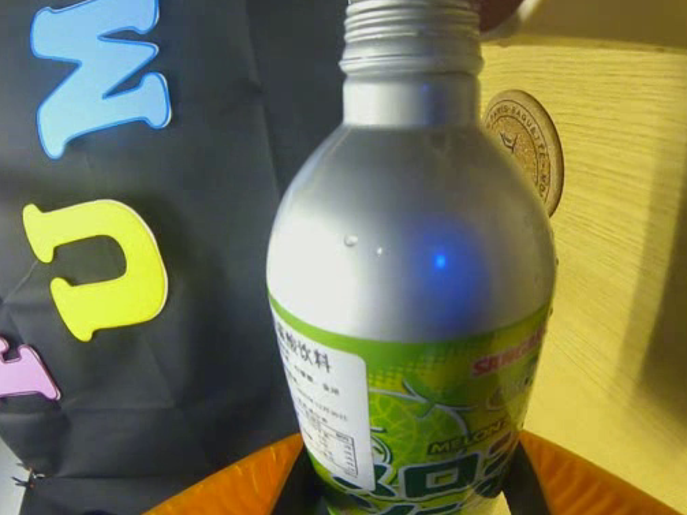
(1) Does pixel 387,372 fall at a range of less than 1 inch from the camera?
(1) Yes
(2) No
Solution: (2)
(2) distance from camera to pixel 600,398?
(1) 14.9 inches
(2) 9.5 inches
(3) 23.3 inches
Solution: (2)
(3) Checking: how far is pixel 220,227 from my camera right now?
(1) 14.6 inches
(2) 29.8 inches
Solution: (2)
